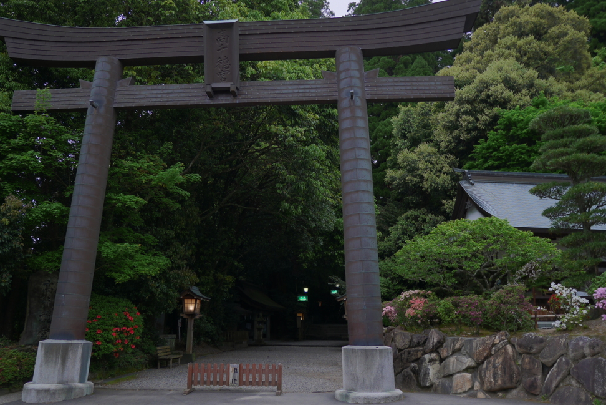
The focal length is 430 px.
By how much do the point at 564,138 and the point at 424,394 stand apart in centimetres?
761

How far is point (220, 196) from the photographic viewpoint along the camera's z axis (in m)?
20.7

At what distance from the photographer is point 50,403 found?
7.84 metres

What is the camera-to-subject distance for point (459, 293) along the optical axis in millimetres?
13916

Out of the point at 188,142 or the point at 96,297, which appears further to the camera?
the point at 188,142

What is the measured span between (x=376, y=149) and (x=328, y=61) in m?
16.8

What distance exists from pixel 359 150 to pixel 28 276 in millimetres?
9312

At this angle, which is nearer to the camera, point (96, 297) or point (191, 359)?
point (96, 297)

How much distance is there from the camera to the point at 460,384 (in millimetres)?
8787

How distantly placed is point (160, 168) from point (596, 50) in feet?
120

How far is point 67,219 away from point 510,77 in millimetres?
25918

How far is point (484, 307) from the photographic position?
31.1 feet

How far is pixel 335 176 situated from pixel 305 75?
17.5ft

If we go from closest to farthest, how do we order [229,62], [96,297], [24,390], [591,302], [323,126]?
[24,390], [229,62], [96,297], [591,302], [323,126]

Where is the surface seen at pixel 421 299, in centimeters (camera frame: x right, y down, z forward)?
(295, 241, 1066)

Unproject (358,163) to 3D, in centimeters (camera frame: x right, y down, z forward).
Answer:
(117, -82, 904)

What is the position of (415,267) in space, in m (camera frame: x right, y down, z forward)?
(3.28, 1.89, 12.50)

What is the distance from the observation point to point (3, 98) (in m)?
11.1

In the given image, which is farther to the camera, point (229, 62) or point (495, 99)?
point (495, 99)

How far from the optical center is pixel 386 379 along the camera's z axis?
25.8 feet

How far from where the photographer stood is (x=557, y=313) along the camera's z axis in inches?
477

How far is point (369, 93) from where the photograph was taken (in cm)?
964

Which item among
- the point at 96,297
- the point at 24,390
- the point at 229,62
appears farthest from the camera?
the point at 96,297
